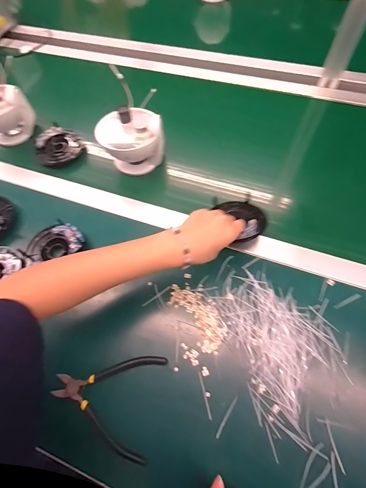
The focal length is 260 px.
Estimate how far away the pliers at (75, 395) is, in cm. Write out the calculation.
Opposite edges: (57, 374), (144, 464)
True size across the view ≈ 16.4 cm
Size in pixels = √((144 − 57)² + (464 − 374)²) = 125 px
Distance = focal length × true size / size in pixels = 260 × 16.4 / 125 = 34.1 cm
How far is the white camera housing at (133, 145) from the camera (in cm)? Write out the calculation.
Opposite edges: (94, 136), (164, 136)
True size across the view ≈ 13.4 cm
Size in pixels = 164 − 94 = 70 px
Distance = focal length × true size / size in pixels = 260 × 13.4 / 70 = 49.8 cm
